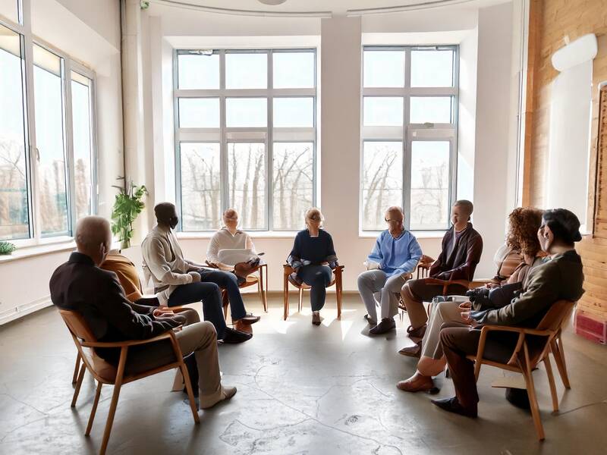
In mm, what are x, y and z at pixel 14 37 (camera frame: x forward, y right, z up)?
(4277, -3223, 2122)

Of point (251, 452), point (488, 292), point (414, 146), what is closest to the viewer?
point (251, 452)

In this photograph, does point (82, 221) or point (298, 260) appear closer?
point (82, 221)

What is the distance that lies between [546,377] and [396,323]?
156 centimetres

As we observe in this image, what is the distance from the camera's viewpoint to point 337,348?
350 cm

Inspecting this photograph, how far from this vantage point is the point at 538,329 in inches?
82.7

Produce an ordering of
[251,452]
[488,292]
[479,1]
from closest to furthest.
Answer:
[251,452]
[488,292]
[479,1]

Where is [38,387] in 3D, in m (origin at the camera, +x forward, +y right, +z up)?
(2.73, -1.89, -1.14)

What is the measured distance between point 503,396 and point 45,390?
316cm

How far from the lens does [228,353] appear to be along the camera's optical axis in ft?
11.0

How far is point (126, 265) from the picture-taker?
2.71 meters

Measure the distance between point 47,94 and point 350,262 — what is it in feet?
15.3

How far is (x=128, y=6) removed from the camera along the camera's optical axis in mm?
5434

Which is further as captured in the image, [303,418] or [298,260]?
[298,260]

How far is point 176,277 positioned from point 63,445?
1.46 m

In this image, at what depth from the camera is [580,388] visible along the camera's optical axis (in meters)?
2.73

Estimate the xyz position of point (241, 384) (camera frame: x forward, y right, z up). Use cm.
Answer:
(276, -45, -114)

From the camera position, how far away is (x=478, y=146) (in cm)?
551

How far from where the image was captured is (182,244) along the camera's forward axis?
5.69m

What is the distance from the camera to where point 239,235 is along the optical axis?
15.4 feet

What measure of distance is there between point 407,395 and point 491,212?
3806 mm

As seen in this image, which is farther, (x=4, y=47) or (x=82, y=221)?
(x=4, y=47)

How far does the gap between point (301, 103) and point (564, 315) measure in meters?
5.06
